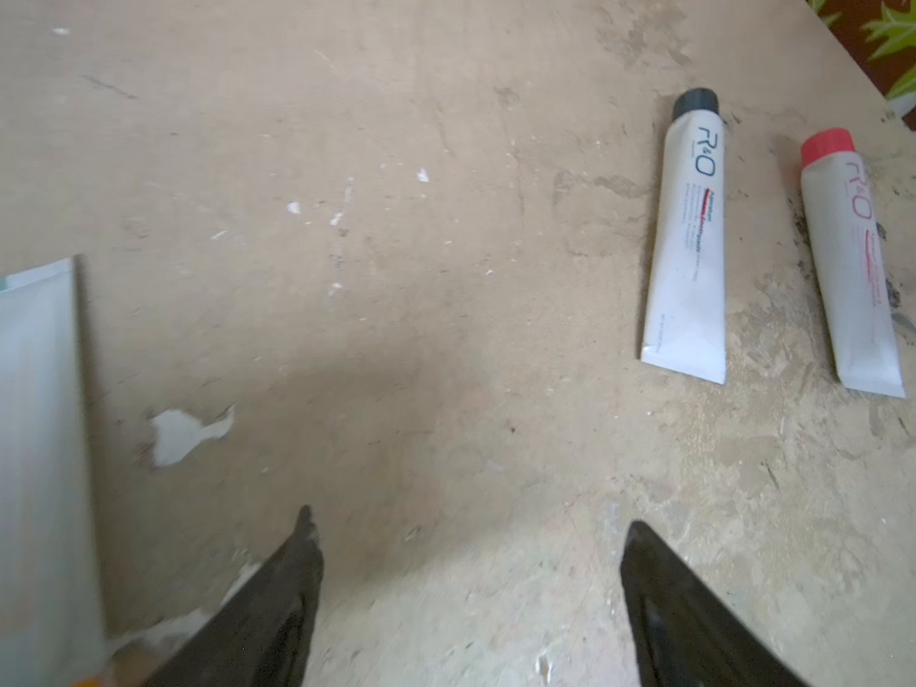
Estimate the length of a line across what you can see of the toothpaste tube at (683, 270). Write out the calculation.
Actual size ≈ 17.0 cm
Opposite edges: (683, 93), (683, 373)
Size in the image = 373 - 93 = 280 px
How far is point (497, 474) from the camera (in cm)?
18.4
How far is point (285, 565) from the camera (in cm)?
7.8
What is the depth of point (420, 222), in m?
0.223
